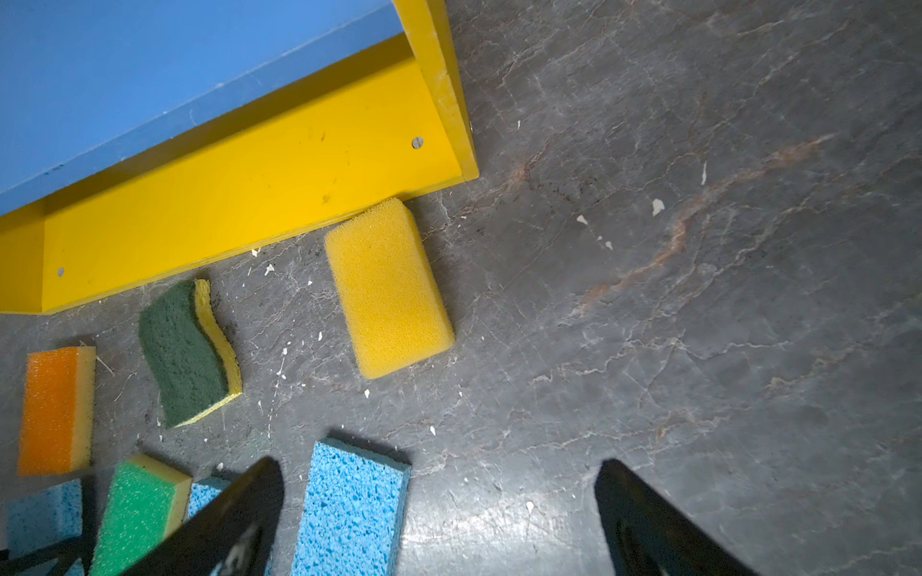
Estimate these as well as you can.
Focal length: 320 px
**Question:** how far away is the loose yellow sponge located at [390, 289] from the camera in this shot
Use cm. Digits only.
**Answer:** 23.5

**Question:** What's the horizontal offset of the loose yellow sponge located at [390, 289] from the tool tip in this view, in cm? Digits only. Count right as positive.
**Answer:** -4.1

